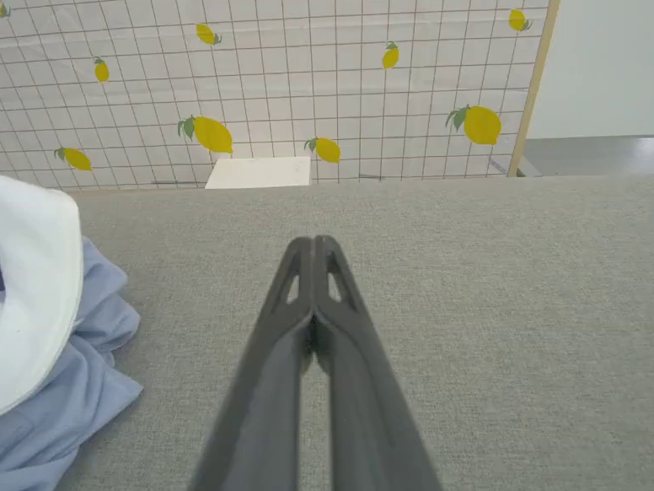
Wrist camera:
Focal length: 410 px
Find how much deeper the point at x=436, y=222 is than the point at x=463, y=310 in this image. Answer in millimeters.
85 mm
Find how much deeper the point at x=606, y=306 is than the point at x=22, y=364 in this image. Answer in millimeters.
115 mm
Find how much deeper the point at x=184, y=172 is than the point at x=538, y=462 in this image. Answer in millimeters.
767 mm
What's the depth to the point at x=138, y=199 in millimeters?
431 mm
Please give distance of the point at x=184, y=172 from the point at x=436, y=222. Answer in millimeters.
768 mm
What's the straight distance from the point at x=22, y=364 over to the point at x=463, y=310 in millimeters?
247 mm
